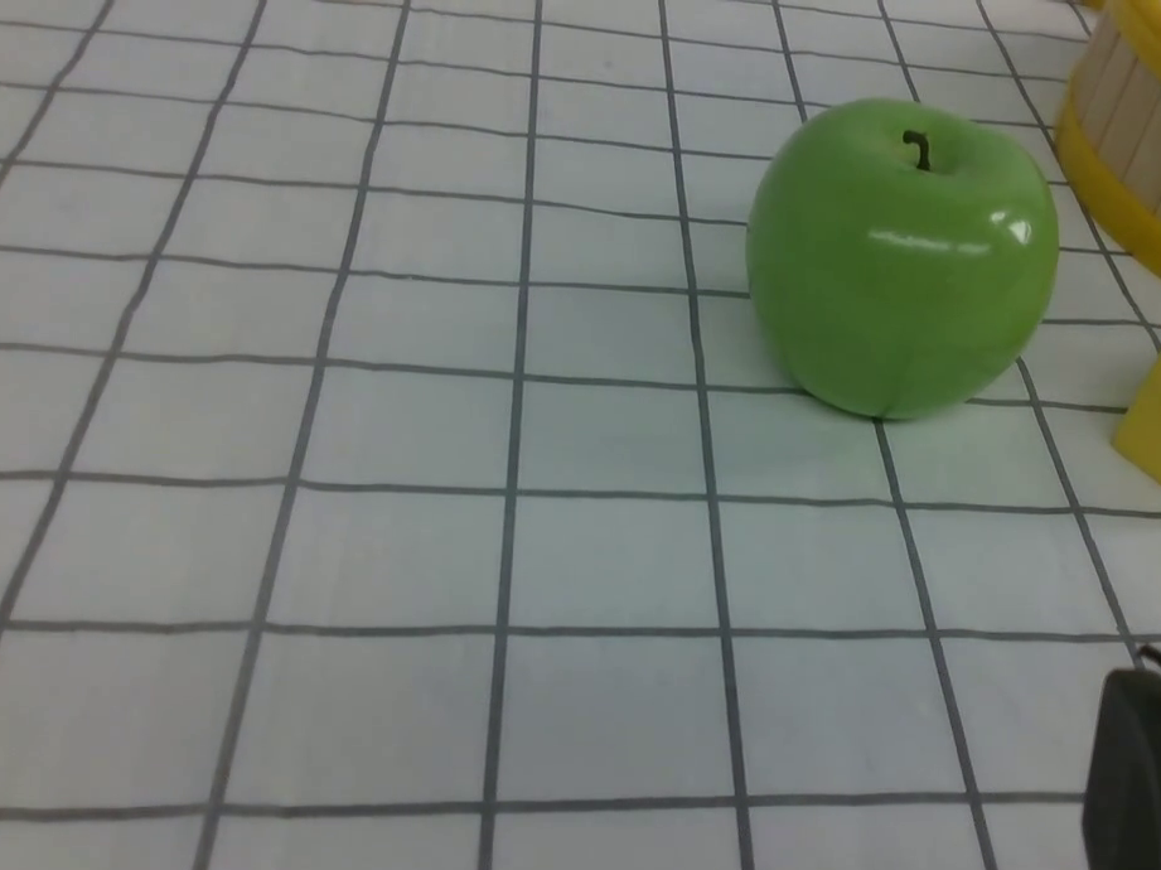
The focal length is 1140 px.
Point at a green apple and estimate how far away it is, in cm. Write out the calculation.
Position in the image: (905, 228)
Edges: (851, 412), (943, 113)
Size in pixels = sqrt((943 - 851)**2 + (412 - 113)**2) = 313 px
Real size ~ 7.7 cm
Distance = focal length * real size / size in pixels = 1140 * 7.7 / 313 = 28.0 cm
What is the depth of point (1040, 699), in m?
0.250
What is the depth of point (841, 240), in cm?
26.3
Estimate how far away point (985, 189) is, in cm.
26.5
